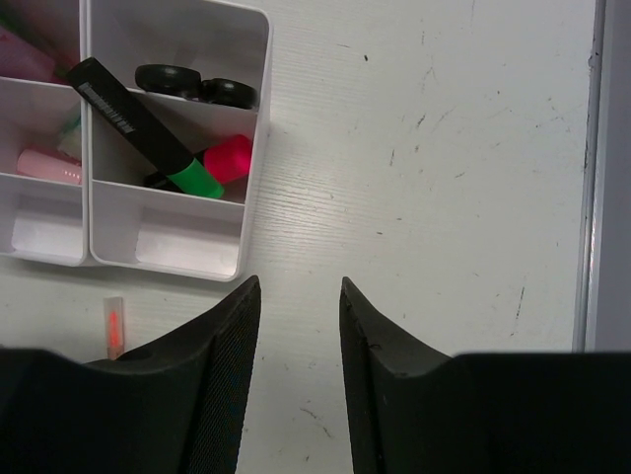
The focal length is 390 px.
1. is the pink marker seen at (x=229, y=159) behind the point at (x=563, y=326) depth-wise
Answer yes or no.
No.
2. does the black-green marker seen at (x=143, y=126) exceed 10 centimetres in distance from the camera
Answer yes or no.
Yes.
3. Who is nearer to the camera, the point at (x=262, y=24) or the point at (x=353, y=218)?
point at (x=262, y=24)
